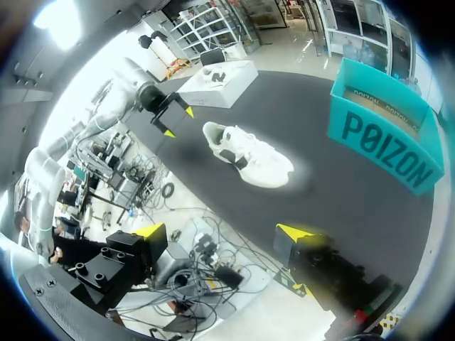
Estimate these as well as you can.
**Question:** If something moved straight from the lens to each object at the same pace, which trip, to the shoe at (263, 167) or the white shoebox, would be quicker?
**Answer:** The shoe

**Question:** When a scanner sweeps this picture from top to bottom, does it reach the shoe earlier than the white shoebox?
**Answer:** No

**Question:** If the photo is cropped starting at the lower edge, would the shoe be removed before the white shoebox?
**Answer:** Yes

